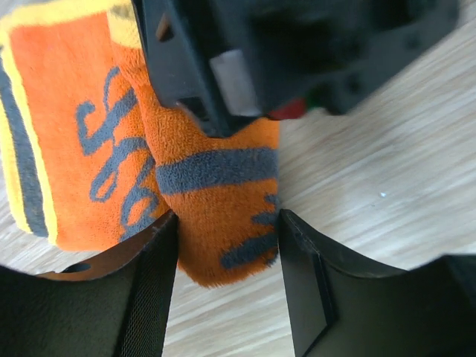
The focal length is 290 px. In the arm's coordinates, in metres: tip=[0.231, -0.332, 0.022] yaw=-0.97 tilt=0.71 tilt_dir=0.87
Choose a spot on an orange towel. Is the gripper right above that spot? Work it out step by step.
Orange towel: at (98, 160)
Spot straight below the gripper: (232, 215)
Error right in the image ≈ -0.071 m
Error up in the image ≈ 0.027 m
Image right, in the arm's axes = (cos(yaw), sin(yaw)) = (cos(-0.97), sin(-0.97)) = (0.565, -0.825)
Image up, in the arm's axes = (-sin(yaw), cos(yaw)) = (0.825, 0.565)
Move = error right · image right + error up · image up = -0.071 · (0.565, -0.825) + 0.027 · (0.825, 0.565) = (-0.018, 0.074) m
Target = tip + move = (0.231, -0.332) + (-0.018, 0.074) = (0.213, -0.258) m
Length of the move = √((-0.018)² + 0.074²) = 0.076 m
Lined up (within 0.02 m)? 0.076 ≥ 0.02, so no
